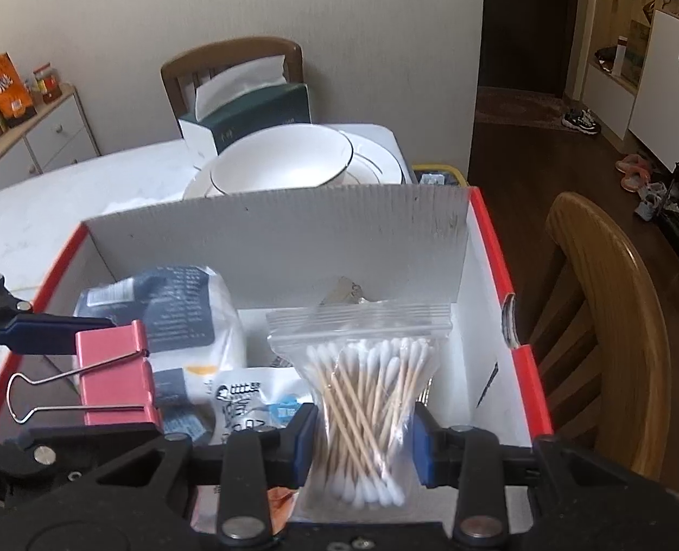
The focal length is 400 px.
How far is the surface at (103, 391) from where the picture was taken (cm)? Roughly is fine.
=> 14
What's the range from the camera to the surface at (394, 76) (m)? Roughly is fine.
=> 1.08
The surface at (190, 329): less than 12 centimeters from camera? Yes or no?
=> no
